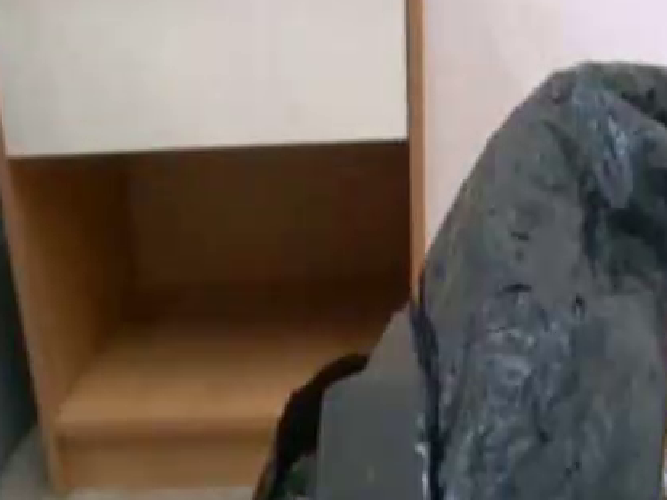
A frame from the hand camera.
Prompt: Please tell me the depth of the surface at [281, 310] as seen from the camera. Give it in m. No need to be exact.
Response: Close to 1.01 m.

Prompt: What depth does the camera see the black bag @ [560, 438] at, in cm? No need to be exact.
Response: I'd say 10 cm.

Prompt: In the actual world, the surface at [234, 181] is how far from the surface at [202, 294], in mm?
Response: About 120 mm apart.

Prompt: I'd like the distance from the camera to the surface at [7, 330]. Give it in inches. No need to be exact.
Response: 36 in, roughly.

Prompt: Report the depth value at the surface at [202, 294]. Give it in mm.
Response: About 1064 mm.

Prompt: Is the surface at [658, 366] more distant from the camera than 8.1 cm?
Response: Yep

